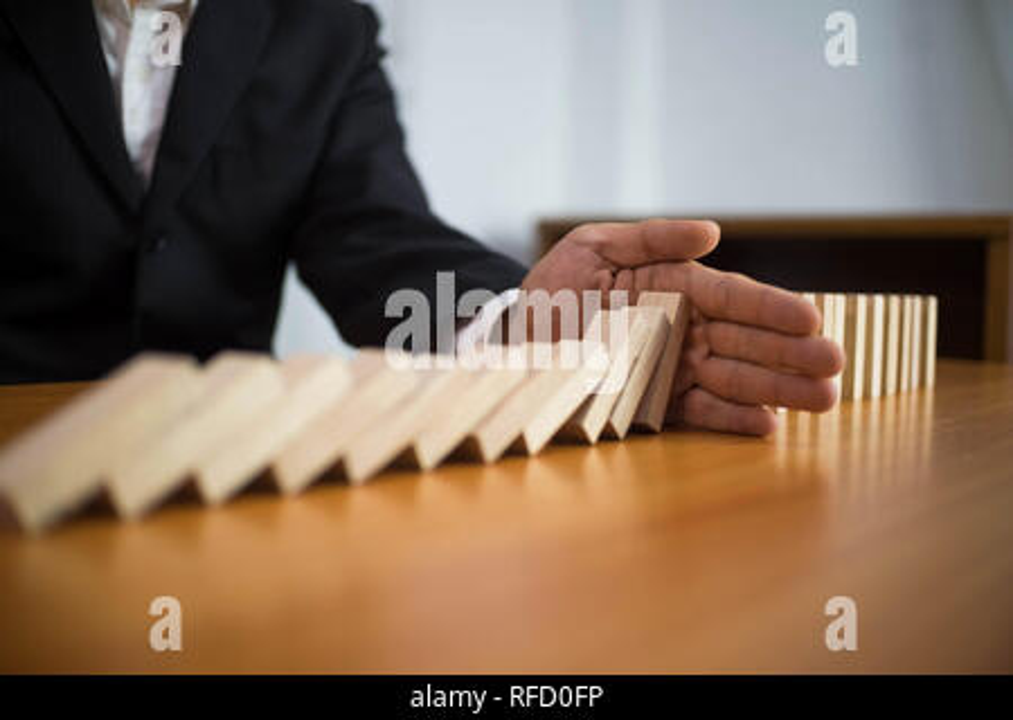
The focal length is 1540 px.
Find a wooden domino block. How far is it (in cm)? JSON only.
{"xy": [196, 430], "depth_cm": 52.5}
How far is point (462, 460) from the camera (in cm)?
62.4
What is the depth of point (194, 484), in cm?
54.2
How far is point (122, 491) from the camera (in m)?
0.515
